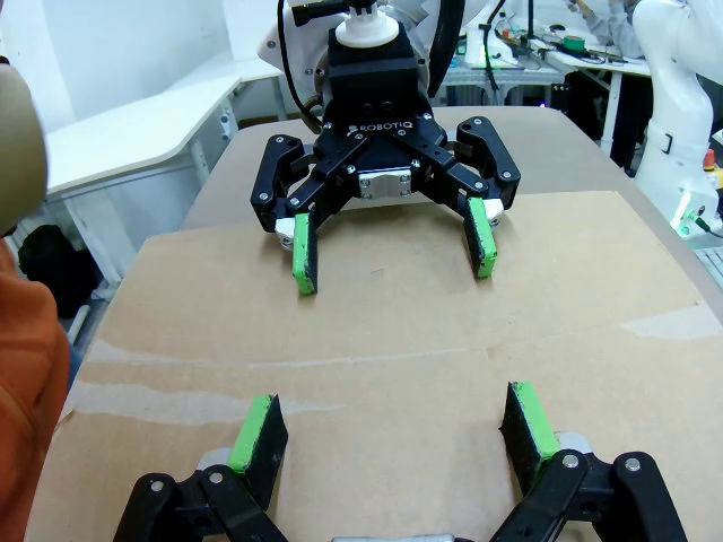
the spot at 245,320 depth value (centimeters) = 20
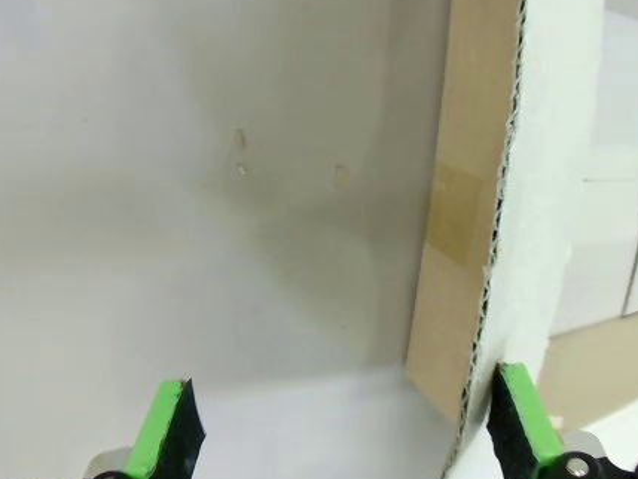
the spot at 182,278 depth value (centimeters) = 26
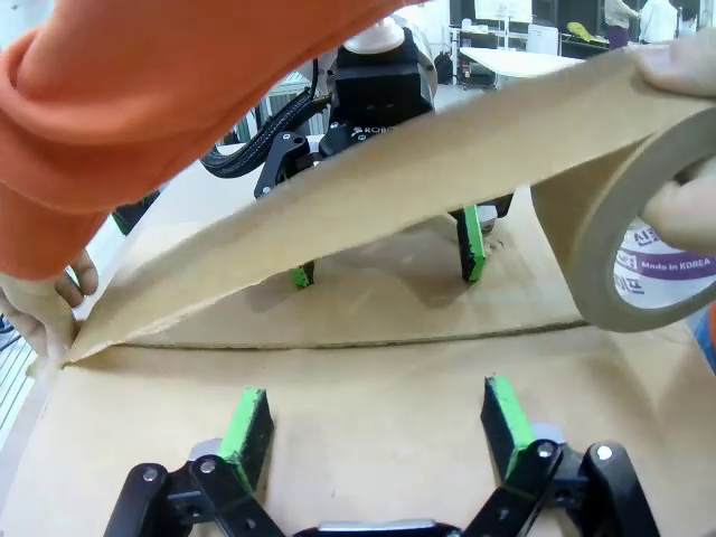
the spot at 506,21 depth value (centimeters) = 362
